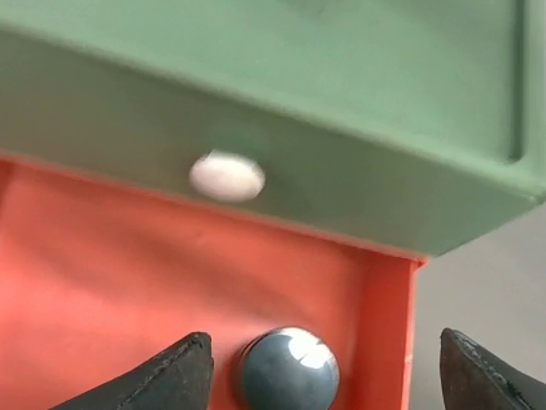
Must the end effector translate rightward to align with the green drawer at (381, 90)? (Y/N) Y
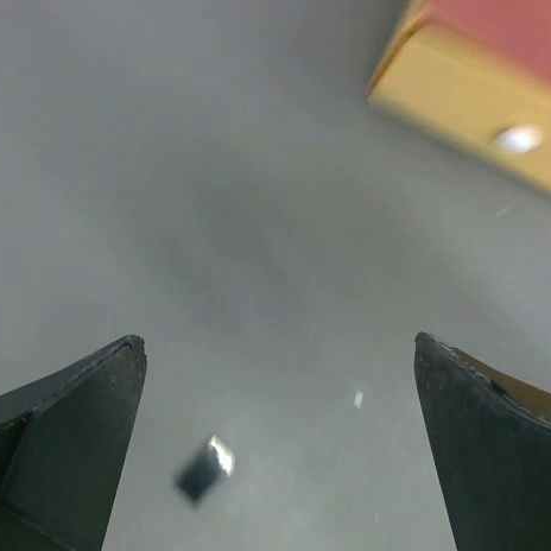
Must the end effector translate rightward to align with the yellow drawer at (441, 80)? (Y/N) Y
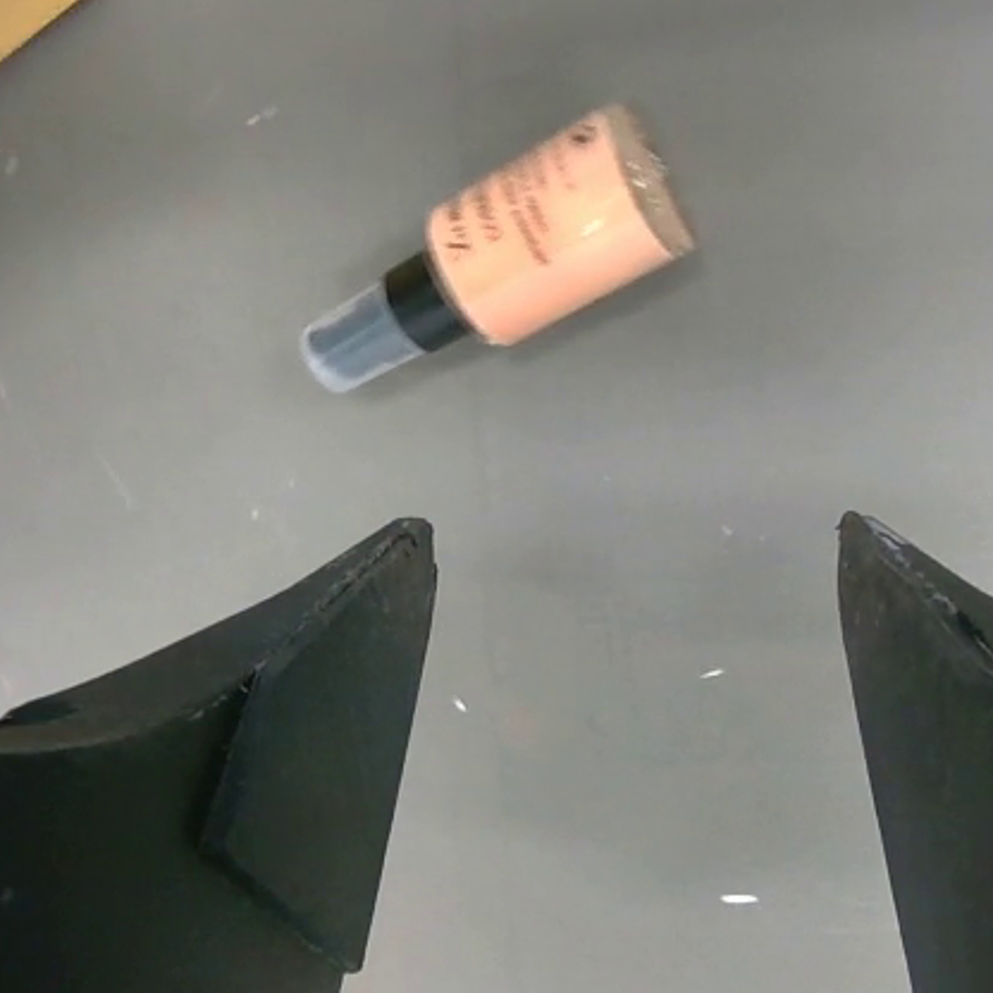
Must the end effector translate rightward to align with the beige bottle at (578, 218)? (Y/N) N
